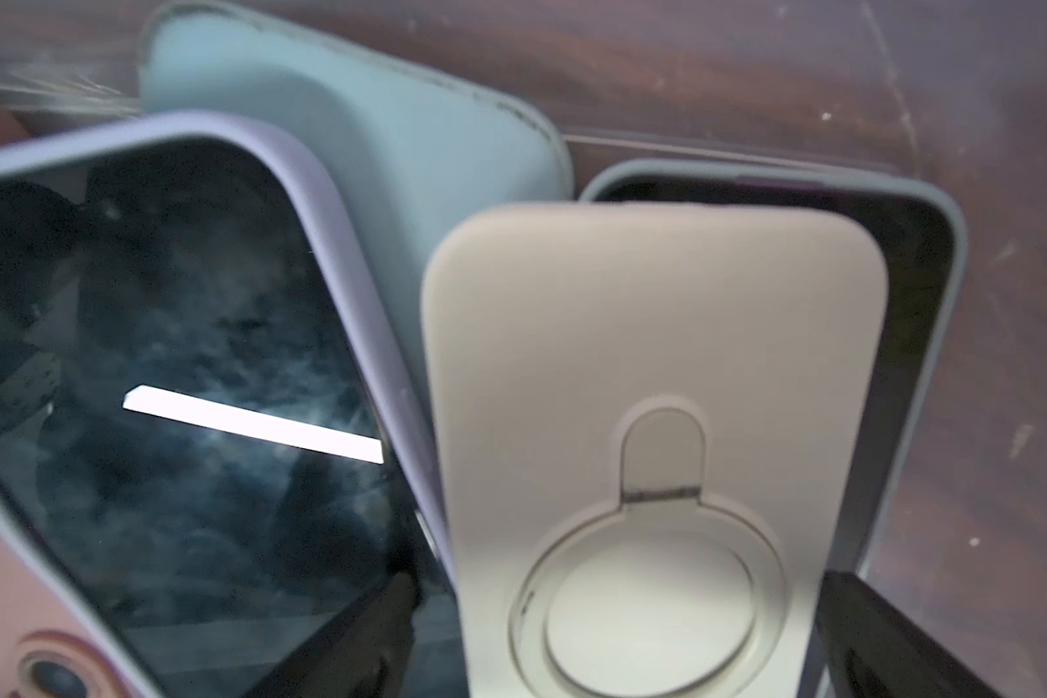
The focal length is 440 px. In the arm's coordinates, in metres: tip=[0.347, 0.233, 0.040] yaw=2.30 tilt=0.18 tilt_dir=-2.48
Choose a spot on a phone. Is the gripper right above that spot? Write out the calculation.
Phone: pixel (192, 454)
Spot straight below the gripper: (585, 599)
Error right in the picture ≈ -0.074 m
Error up in the picture ≈ 0.034 m
Picture right, in the arm's axes = (cos(yaw), sin(yaw)) = (cos(2.30), sin(2.30)) = (-0.666, 0.746)
Picture up, in the arm's axes = (-sin(yaw), cos(yaw)) = (-0.746, -0.666)
Move = error right × picture right + error up × picture up = -0.074 × (-0.666, 0.746) + 0.034 × (-0.746, -0.666) = (0.024, -0.078) m
New position = tip + move = (0.347, 0.233) + (0.024, -0.078) = (0.371, 0.155) m
Distance to move = √(0.024² + (-0.078)²) = 0.082 m
Lined up (within 0.02 m)? 0.082 ≥ 0.02, so no
